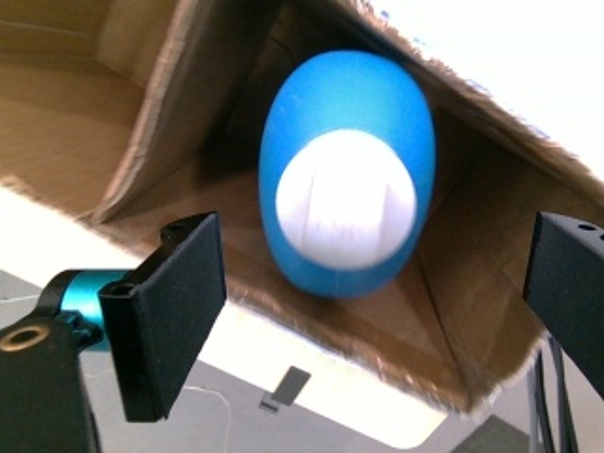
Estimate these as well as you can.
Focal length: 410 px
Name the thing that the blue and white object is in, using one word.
Box

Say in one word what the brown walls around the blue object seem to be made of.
Cardboard

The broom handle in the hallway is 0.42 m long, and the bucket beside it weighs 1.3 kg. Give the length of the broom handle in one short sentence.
The broom handle is 0.42 m long.

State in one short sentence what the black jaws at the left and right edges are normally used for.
They are used for gripping and holding objects.

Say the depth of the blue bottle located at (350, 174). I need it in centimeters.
8.8 cm

